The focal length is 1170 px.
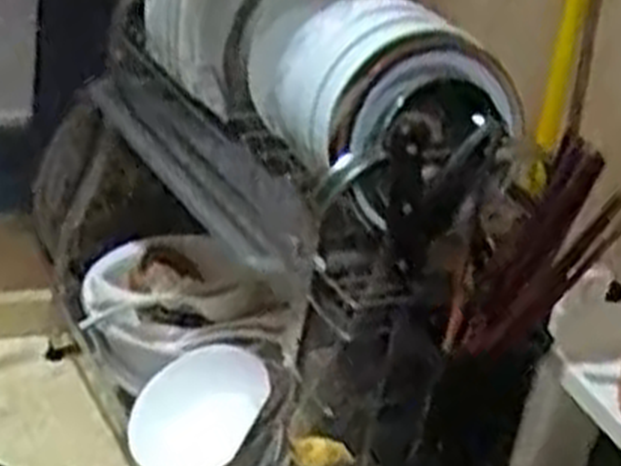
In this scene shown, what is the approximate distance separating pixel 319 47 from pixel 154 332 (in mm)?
367

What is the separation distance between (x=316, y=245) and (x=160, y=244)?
1.288 ft

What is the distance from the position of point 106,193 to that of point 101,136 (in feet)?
0.280

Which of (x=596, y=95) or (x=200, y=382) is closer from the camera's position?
(x=596, y=95)

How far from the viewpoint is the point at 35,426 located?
1.093 meters

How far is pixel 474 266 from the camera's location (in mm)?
740

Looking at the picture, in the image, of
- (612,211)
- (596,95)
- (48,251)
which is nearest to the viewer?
(612,211)

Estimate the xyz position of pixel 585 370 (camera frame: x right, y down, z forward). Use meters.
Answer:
(0.177, 0.088, 0.757)

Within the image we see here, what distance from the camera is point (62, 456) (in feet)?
3.507

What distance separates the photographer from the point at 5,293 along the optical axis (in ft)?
3.778

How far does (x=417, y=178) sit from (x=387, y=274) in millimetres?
67

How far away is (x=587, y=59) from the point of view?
83.8 centimetres

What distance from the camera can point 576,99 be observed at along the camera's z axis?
0.849 metres

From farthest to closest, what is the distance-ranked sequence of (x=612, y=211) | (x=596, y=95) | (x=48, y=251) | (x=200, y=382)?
(x=48, y=251) → (x=200, y=382) → (x=596, y=95) → (x=612, y=211)

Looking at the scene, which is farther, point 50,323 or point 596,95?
point 50,323

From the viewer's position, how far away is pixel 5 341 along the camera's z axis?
117.9 centimetres

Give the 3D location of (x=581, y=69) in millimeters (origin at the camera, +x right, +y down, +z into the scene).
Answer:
(197, -119, 844)

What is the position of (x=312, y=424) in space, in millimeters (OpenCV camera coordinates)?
(1, 134, 821)

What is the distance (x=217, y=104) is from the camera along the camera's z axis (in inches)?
35.99

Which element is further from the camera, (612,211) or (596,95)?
(596,95)

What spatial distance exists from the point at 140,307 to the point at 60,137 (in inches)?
6.69

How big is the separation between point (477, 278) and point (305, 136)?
0.552 ft

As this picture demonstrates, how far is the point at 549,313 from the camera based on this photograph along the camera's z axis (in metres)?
0.745
